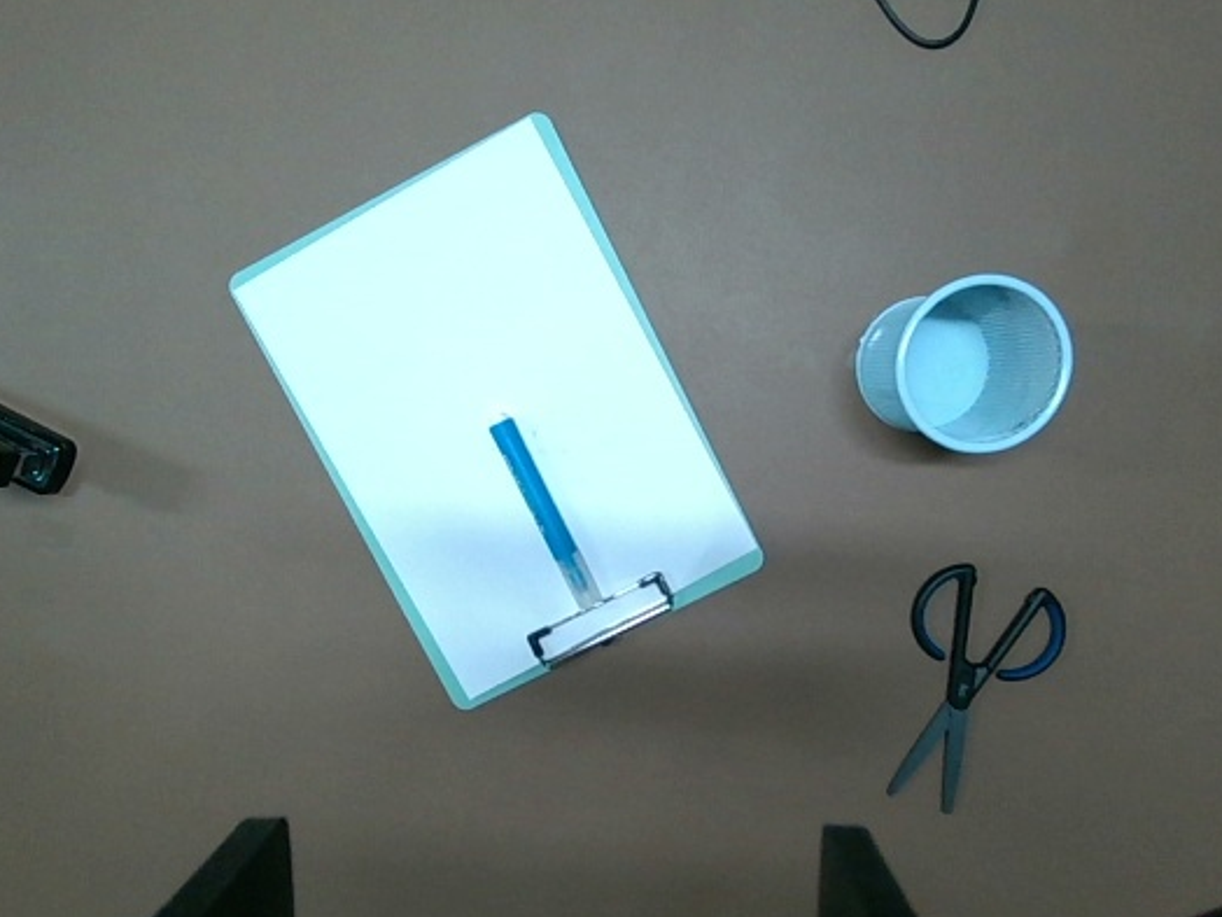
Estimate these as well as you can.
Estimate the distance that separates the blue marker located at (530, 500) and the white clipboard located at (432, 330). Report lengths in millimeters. It comes to 121 millimeters.
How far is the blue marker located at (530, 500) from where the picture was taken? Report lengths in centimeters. It's 55.5 centimeters away.
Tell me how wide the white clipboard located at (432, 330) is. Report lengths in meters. 0.221 meters or so.
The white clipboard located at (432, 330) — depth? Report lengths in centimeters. Roughly 55.4 centimeters.
